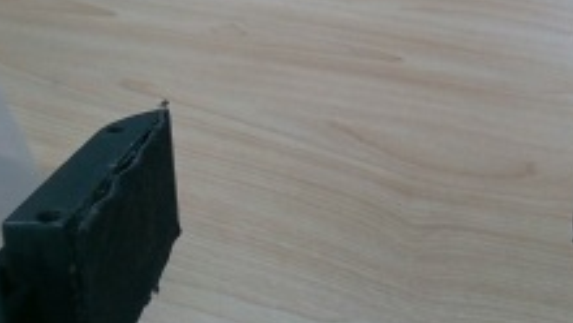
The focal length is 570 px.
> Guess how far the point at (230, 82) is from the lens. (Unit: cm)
30.7 centimetres.
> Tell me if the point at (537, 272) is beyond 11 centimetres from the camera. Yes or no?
Yes.
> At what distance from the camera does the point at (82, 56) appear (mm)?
326 millimetres.
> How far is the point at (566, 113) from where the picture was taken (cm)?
27.9 centimetres.
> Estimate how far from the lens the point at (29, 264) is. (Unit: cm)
6.8 centimetres.
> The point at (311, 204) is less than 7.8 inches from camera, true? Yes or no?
No.
